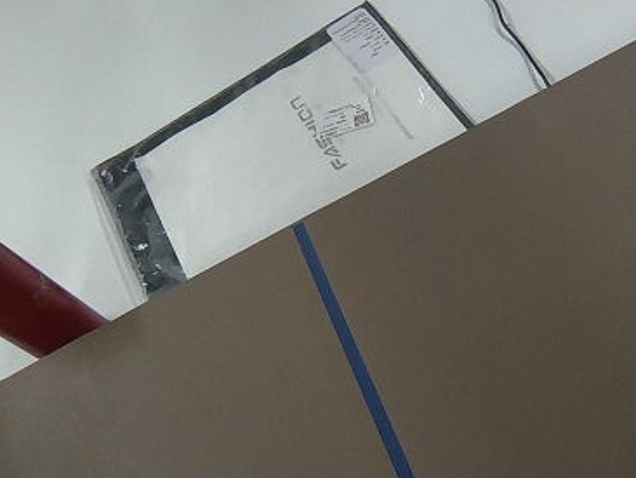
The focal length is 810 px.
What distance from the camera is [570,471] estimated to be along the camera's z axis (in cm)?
48.3

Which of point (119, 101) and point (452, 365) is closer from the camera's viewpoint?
point (452, 365)

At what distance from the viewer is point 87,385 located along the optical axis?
0.647 meters

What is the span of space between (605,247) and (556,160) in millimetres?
85

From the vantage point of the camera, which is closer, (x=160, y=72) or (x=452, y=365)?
(x=452, y=365)

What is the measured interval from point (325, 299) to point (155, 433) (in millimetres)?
159

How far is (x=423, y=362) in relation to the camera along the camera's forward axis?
0.556 m

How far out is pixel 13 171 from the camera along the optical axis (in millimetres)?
978

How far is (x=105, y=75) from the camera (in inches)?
39.77

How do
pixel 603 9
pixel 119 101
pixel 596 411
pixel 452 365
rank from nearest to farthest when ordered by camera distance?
pixel 596 411
pixel 452 365
pixel 603 9
pixel 119 101

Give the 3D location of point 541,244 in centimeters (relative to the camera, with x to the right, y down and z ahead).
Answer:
(16.0, 0.3, 57.0)

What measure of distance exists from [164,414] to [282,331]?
107 mm

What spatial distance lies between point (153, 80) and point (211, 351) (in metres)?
0.456

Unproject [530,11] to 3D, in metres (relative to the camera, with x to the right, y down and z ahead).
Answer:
(0.219, -0.235, 0.828)

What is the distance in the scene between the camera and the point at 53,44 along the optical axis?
3.533 ft

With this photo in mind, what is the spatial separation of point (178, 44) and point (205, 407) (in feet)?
1.756

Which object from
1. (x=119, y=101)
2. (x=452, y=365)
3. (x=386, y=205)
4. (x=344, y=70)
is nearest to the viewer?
(x=452, y=365)

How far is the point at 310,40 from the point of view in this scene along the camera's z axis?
3.013 feet

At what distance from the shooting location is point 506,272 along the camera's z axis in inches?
22.38

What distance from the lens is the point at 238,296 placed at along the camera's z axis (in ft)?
2.099

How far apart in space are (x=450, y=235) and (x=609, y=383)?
0.534ft

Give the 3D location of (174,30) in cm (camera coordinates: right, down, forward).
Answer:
(-17.0, -25.0, 100.9)
